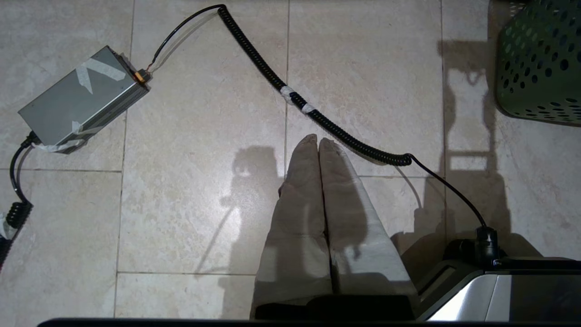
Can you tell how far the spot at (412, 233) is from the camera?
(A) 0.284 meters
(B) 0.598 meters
B
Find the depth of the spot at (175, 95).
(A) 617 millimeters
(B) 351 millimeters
A
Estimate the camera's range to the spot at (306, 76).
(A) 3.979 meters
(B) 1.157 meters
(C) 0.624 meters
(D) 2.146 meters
C
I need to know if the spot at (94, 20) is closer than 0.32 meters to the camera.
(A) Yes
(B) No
B
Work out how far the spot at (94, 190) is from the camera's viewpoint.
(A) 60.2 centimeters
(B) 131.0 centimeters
A
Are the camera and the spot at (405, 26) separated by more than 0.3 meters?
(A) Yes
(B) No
A
